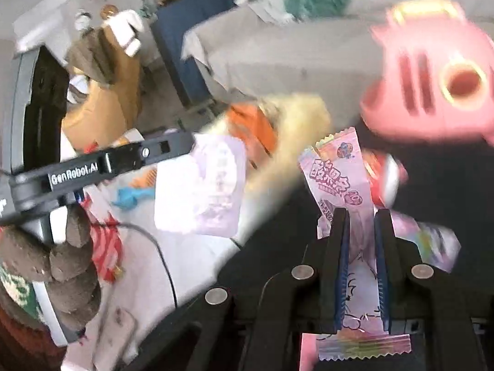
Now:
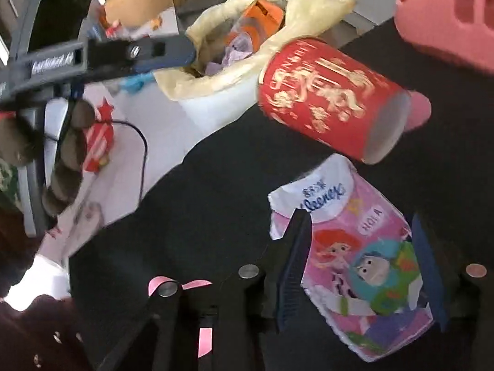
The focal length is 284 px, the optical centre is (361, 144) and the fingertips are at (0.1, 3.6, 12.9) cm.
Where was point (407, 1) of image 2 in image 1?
[373, 108]
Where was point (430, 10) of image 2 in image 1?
[389, 111]
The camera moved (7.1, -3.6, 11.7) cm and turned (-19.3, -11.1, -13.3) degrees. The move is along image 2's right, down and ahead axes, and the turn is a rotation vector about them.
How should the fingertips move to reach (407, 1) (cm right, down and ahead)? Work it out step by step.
Match in image 1: (373, 108)
Lens distortion: too large to triangulate
Depth by eye: about 21.0 cm
Right of the camera: about 3.9 cm
Down from the camera: about -11.7 cm
Offset = (right, down, depth) - fingertips = (3.9, -11.7, 21.0) - (0.1, 3.6, 12.9) = (3.8, -15.3, 8.1) cm
Between the fingers? no
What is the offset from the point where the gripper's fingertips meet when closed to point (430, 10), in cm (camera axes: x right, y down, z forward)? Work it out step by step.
Match in image 1: (389, 111)
Lens distortion: too large to triangulate
Depth by eye: about 19.5 cm
Right of the camera: about 5.3 cm
Down from the camera: about -10.2 cm
Offset = (right, down, depth) - fingertips = (5.3, -10.2, 19.5) - (0.1, 3.6, 12.9) = (5.2, -13.8, 6.6) cm
Between the fingers? no
